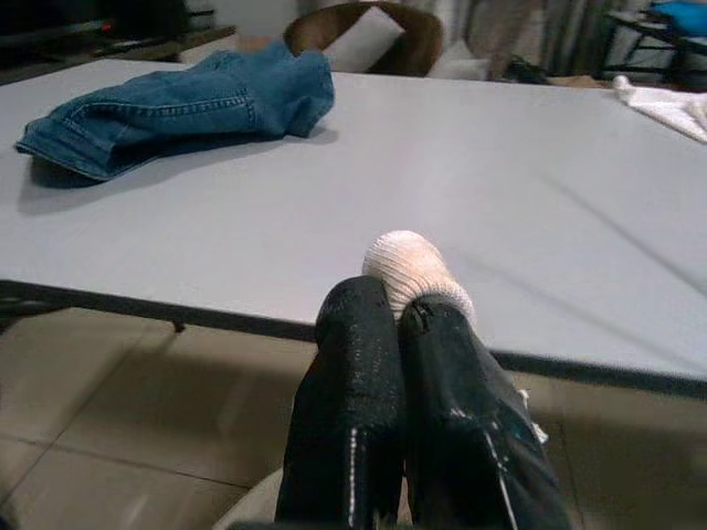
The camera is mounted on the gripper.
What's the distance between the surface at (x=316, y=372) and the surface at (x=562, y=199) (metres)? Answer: About 0.381 m, straight-line.
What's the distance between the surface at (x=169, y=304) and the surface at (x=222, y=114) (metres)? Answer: About 0.251 m, straight-line.
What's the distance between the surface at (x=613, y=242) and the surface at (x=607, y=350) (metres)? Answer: About 0.125 m, straight-line.
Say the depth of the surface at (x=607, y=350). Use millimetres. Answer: It's 244 mm away.
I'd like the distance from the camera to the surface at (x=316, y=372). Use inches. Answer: Roughly 2.8 in from the viewpoint.
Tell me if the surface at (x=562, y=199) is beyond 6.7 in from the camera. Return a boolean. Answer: true
